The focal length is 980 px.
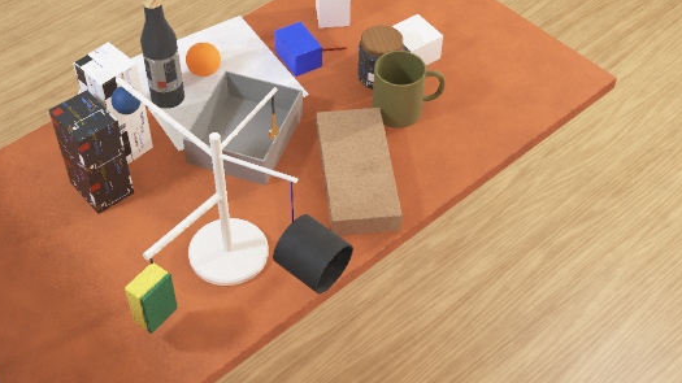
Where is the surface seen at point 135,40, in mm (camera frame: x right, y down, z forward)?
(-613, -450, 2888)

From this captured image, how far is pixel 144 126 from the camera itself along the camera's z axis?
5.253 feet

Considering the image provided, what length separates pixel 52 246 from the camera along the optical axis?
1515mm

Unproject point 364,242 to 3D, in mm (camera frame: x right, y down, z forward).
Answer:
(36, 79, 1529)

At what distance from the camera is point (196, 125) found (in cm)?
161.7

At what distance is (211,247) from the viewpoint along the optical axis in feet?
4.924

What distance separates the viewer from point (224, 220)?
1.434m

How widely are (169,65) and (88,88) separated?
0.555 feet

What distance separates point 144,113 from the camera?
62.30 inches

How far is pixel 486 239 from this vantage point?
7.996 feet

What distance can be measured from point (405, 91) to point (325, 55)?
0.244m

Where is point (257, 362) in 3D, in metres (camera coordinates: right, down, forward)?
(-0.188, 0.386, 2.205)

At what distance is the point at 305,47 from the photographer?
174.2cm

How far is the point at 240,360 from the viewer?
141.4 cm
